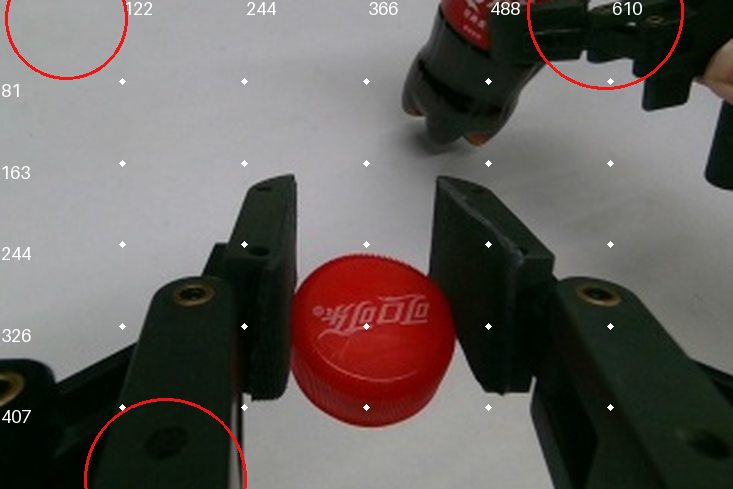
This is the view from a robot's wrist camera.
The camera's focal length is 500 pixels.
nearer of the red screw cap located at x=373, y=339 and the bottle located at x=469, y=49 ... The red screw cap.
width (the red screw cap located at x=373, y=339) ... 3 cm.
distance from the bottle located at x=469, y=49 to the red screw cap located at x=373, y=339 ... 19 cm.
